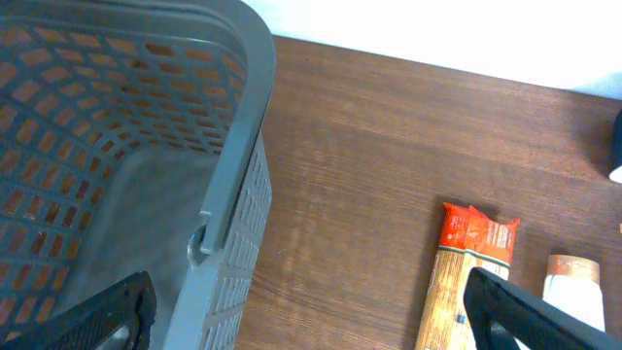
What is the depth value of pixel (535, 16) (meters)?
0.409 m
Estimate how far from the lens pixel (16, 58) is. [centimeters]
28.2 cm
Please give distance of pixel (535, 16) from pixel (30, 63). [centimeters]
57.7 cm
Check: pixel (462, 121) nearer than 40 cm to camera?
No
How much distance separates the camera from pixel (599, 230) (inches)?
16.6 in
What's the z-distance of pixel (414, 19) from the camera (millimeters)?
467 mm
